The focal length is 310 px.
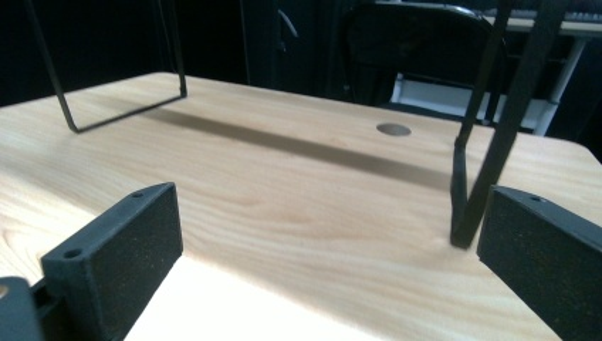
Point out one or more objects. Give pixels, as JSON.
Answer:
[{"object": "shelf leg", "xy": [506, 135]}]

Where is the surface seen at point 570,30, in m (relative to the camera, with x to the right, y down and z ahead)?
(0.953, -0.495, 1.087)

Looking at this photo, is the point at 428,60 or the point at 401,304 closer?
the point at 401,304

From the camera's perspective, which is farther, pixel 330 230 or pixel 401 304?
pixel 330 230

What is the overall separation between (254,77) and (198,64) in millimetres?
296

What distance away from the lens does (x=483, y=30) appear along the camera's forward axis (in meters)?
0.598

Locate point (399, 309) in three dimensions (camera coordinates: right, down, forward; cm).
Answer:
(5.4, 7.5, 16.7)

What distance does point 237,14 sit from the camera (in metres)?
1.470

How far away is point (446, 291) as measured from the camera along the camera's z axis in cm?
17.9

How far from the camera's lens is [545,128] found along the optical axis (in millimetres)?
1539

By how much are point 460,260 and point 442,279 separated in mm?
25

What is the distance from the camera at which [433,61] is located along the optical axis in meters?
0.718

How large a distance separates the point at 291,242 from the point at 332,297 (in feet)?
0.163

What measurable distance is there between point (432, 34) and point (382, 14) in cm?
11.6

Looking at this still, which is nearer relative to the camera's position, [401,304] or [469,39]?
[401,304]

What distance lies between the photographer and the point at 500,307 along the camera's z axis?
17.2cm

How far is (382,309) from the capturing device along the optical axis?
16.7 cm

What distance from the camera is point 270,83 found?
1.699 meters
